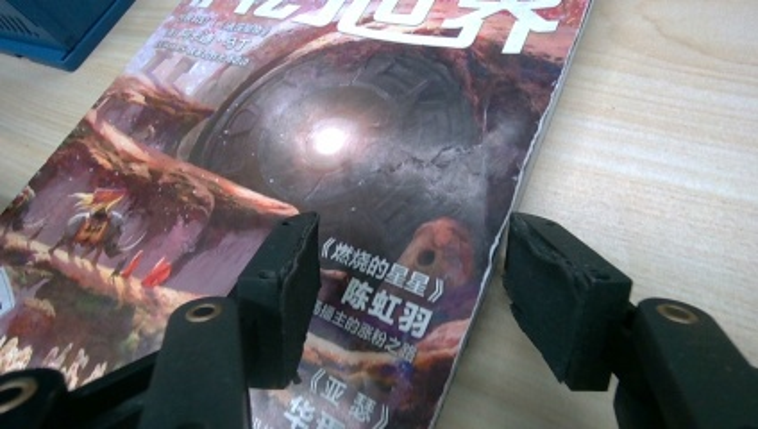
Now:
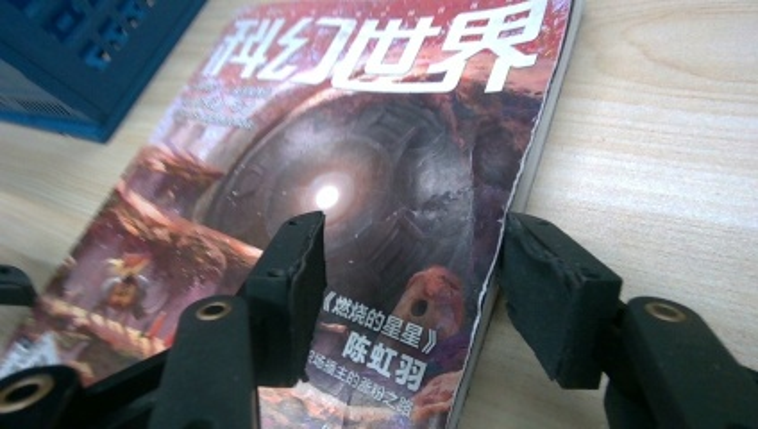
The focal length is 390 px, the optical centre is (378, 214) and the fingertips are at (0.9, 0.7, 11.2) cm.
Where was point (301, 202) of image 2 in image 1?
[300, 147]
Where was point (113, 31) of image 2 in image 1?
out of view
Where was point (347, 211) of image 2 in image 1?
[350, 158]
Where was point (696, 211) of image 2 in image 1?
[697, 182]
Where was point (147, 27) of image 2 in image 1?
out of view
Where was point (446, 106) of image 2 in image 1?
[460, 62]
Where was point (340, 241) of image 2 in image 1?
[341, 188]
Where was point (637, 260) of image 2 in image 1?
[638, 224]
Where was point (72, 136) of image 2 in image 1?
[32, 61]
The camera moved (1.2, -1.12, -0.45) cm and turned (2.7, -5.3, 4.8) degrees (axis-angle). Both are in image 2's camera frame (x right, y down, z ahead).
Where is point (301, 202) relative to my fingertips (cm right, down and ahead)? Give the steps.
In image 1: (300, 147)
Lens distortion: small
With the camera's turn undone = (300, 147) rotated by (-2.7, 5.3, -4.8) degrees = (333, 172)
Shift in x = 333 - 301 = 32 px
Pixels from centre = 333 - 378 = -45 px
Depth = (focal length · move right - pixels from centre · move ahead) / shift = (390 · 1.2 - (-45) · (-0.45)) / 32 = (468 - 20.25) / 32 = 447.75 / 32 = 14.0 cm
Right of the camera = (x - centre x) · depth / focal length = (301 - 378) · 14.0 / 390 = -2.8 cm
Down from the camera = (y - centre y) · depth / focal length = (202 - 214) · 14.0 / 390 = -0.4 cm
Offset = (right, down, depth) - fingertips = (-2.8, -0.4, 14.0) - (0.9, 0.7, 11.2) = (-3.7, -1.1, 2.8) cm
Would closing now pinch that exact spot? no
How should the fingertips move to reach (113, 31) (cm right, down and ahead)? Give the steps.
In image 1: out of view, so can't triangulate
Estimated depth ≈ 21.9 cm
Right of the camera ≈ -15.1 cm
Down from the camera ≈ -10.4 cm
Offset = (right, down, depth) - fingertips = (-15.1, -10.4, 21.9) - (0.9, 0.7, 11.2) = (-16.0, -11.1, 10.7) cm
Would closing now pinch that exact spot? no
